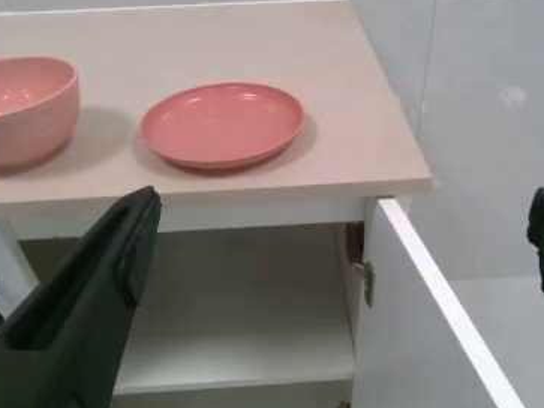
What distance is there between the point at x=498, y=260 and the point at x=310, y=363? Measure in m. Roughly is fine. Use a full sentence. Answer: A string stretched from the point at x=498, y=260 to the point at x=310, y=363 would measure 0.89 metres.
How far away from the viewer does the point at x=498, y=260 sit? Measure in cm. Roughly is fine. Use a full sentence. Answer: From the lens, the point at x=498, y=260 is about 136 centimetres away.
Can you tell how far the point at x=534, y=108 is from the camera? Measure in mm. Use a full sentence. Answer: The range from the camera to the point at x=534, y=108 is 1063 millimetres.
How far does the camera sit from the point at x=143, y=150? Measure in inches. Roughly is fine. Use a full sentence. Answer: The camera is separated from the point at x=143, y=150 by 20 inches.
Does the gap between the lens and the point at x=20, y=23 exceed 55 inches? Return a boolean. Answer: false
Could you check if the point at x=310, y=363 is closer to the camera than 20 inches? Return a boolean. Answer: false
